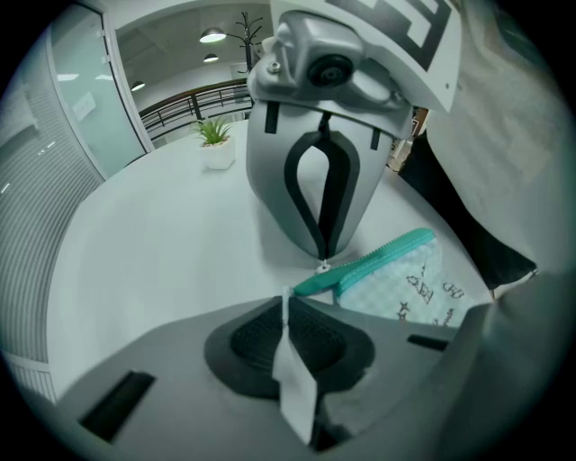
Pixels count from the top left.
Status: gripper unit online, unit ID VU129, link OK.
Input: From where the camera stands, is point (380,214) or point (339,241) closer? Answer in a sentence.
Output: Out of point (380,214) and point (339,241), closest to the camera is point (339,241).
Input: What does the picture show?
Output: A fisheye view of grey robotic grippers at a teal-trimmed pouch on a white table in an office-like room.
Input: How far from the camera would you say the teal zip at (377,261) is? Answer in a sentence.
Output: Measured from the camera, the teal zip at (377,261) is 0.101 m away.
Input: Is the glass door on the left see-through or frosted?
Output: Mostly frosted
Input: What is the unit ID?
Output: The unit ID is VU129.
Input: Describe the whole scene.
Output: Two grey gripper units with dark fingertips are close together over a white table, where a pale checked pouch with teal trim lies. A small green plant in a white pot stands further back on the table. Behind it are a glass partition, a railing, a coat stand and ceiling lamps.
